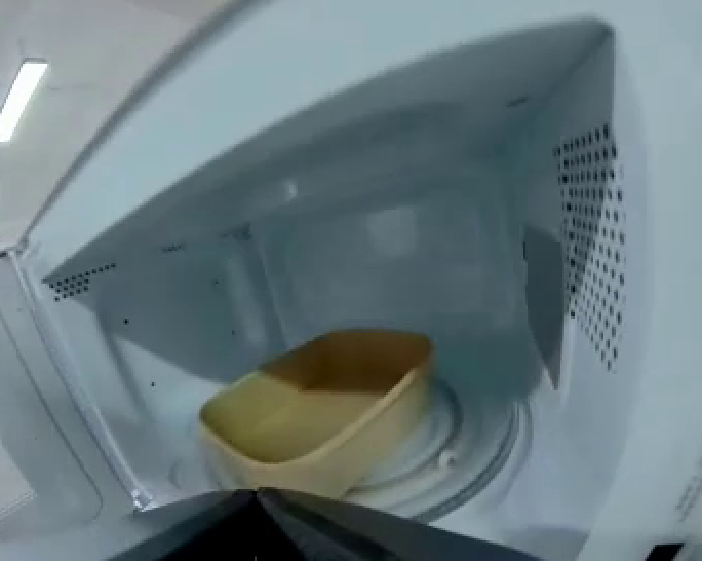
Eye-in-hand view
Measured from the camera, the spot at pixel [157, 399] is 23.1 cm away.
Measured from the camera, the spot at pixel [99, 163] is 9.4 cm away.
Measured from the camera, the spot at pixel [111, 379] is 19.3 cm away.
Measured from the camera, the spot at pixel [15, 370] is 12.7 cm away.
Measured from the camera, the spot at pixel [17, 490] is 10.8 cm away.
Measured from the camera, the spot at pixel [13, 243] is 13.6 cm away.
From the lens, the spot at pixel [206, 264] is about 32.1 cm away.
